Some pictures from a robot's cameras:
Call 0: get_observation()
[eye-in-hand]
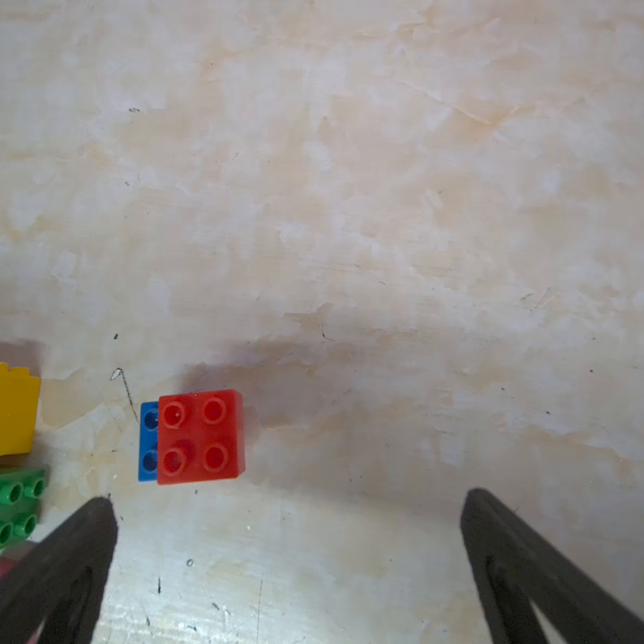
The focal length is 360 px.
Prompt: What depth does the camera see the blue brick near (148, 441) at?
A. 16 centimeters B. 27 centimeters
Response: A. 16 centimeters

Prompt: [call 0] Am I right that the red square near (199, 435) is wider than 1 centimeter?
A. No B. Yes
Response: B. Yes

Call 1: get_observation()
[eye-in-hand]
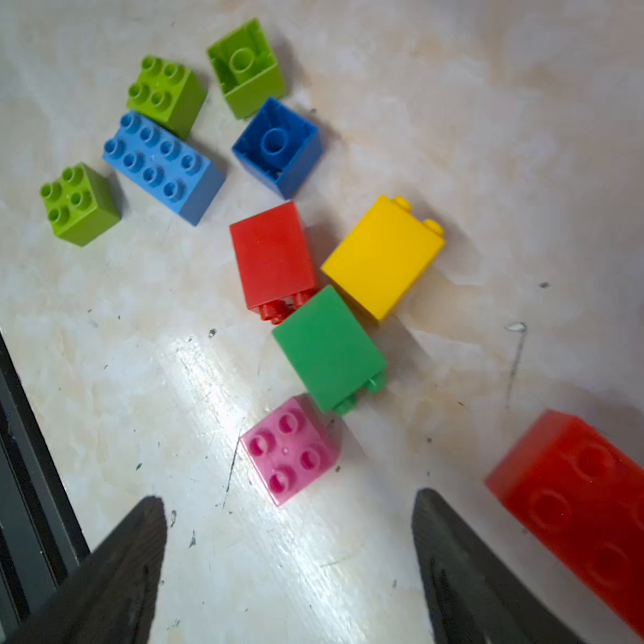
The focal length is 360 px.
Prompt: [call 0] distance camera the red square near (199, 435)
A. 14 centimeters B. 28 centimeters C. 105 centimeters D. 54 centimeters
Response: A. 14 centimeters

